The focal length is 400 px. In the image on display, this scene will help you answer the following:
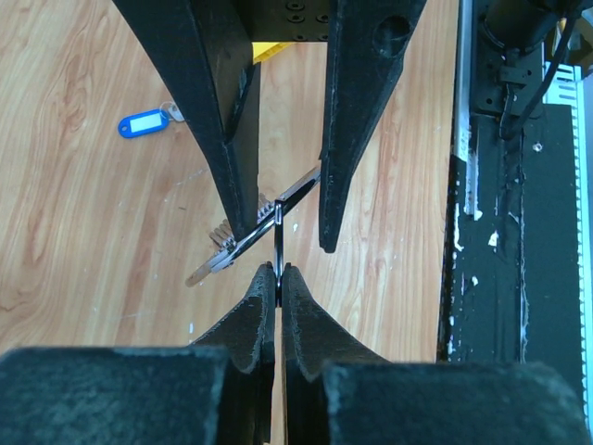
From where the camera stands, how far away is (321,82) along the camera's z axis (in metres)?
0.401

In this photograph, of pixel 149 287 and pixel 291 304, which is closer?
pixel 291 304

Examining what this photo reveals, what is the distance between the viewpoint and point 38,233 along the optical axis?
1.128 feet

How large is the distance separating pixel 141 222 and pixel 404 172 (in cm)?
24.8

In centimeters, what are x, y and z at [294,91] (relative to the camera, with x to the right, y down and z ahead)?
(-0.3, -12.9, 39.6)

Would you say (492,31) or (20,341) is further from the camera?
(492,31)

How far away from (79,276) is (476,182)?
374 millimetres

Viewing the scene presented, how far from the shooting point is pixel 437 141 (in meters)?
0.396

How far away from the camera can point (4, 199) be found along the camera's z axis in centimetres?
34.8

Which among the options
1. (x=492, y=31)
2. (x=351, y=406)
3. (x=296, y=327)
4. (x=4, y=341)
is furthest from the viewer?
(x=492, y=31)

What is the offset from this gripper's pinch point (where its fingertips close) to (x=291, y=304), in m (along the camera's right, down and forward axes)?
(0.005, 0.002, -0.046)

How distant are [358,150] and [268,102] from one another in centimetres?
29.7

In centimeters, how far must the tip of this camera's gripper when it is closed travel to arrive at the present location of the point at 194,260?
21.7

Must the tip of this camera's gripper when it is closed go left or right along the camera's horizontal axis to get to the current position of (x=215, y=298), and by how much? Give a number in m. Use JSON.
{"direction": "left", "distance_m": 0.064}

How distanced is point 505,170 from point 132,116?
14.18 inches

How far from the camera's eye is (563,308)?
1.190ft

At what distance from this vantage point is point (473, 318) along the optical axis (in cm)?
35.7

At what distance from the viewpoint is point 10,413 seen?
0.030 meters

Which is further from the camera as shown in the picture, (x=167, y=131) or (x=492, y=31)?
(x=492, y=31)

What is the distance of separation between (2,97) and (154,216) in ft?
0.629

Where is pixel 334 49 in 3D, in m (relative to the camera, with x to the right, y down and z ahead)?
(0.009, -0.041, 0.096)

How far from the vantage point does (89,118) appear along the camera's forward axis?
1.224 feet

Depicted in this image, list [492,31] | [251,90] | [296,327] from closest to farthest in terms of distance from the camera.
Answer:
[296,327], [251,90], [492,31]

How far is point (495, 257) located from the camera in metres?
0.372

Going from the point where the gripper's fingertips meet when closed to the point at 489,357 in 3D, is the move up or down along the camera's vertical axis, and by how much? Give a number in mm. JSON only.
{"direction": "down", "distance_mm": 98}

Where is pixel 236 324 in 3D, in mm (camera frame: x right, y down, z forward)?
(-14, 23, 89)

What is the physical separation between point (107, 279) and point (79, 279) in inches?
0.97
